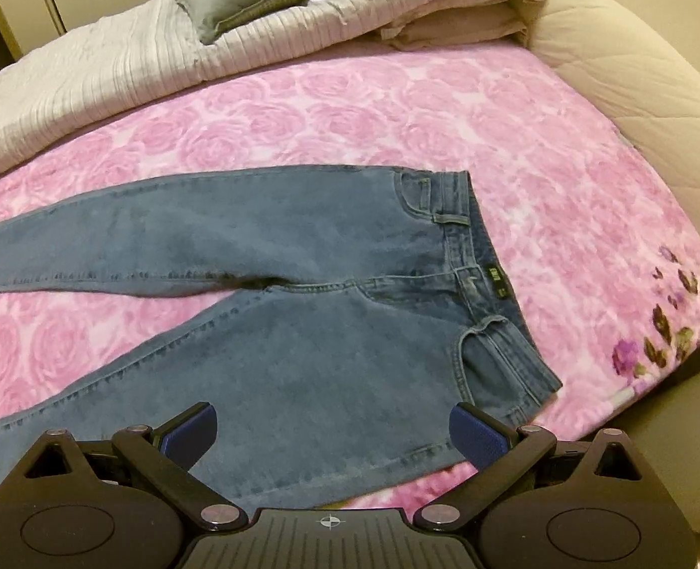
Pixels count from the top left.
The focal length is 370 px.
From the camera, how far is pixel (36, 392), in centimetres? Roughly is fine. 36 centimetres
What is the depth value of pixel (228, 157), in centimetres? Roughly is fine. 56 centimetres
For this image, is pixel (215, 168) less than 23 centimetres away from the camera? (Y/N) N
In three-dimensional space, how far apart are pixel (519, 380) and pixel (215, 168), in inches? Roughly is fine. 21 inches
